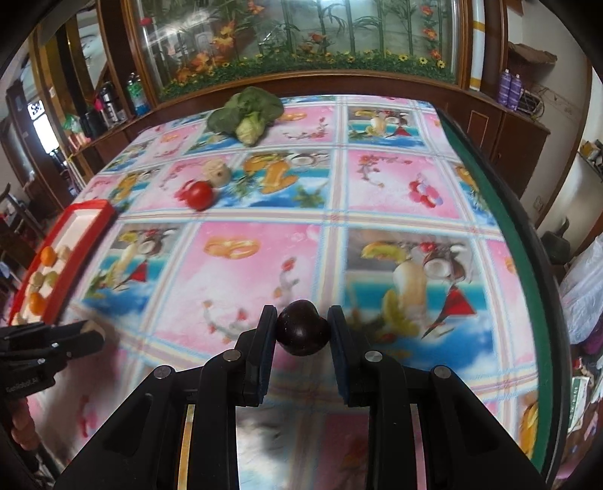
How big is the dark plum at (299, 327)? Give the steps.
True size ≈ 2.8 cm
Endpoints: (284, 308), (318, 351)
Size in the image = √((318 - 284)² + (351 - 308)²) = 55 px
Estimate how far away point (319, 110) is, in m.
0.359
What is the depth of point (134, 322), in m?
0.160
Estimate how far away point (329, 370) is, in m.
0.129
